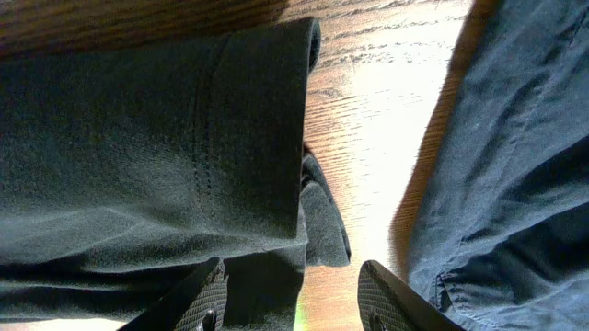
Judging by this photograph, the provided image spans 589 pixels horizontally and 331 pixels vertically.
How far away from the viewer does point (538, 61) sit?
94 mm

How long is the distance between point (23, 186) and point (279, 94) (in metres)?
0.081

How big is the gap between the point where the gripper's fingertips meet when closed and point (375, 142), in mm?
65

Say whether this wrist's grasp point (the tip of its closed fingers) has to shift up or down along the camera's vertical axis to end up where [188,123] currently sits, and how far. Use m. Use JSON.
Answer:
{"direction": "up", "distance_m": 0.044}

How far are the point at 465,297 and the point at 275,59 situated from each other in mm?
200

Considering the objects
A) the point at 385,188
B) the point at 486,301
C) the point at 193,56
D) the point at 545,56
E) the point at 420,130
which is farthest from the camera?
the point at 486,301

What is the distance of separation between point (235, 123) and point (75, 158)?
0.047 metres

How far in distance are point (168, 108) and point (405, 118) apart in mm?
88

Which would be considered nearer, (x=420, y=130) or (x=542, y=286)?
(x=420, y=130)

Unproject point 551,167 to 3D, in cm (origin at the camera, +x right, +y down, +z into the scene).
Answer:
(11.3, 0.1, 12.8)

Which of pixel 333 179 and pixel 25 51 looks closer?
pixel 25 51

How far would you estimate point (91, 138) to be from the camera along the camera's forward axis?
3.00 inches

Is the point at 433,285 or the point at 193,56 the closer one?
the point at 193,56

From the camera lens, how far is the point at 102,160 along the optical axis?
0.077 meters

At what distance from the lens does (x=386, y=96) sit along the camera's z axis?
0.111 meters

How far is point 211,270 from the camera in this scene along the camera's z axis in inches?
3.29

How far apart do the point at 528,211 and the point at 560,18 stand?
0.292 feet

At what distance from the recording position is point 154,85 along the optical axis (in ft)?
0.238

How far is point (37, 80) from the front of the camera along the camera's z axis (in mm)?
81

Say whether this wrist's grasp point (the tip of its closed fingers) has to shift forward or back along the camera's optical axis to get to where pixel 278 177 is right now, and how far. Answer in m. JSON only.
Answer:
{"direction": "back", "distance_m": 0.024}

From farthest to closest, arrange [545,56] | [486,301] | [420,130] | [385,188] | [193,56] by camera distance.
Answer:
1. [486,301]
2. [385,188]
3. [420,130]
4. [545,56]
5. [193,56]

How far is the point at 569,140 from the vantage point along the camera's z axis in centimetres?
11.6

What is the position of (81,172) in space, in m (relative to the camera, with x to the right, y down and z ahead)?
(-0.057, 0.002, 0.080)

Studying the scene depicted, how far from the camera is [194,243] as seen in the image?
0.509 feet

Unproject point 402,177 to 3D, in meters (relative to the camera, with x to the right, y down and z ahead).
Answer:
(0.053, 0.006, 0.142)

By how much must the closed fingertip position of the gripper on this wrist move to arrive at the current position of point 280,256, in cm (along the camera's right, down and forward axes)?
(-0.7, 1.9, 7.8)

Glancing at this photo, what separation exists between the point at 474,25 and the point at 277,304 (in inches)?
6.62
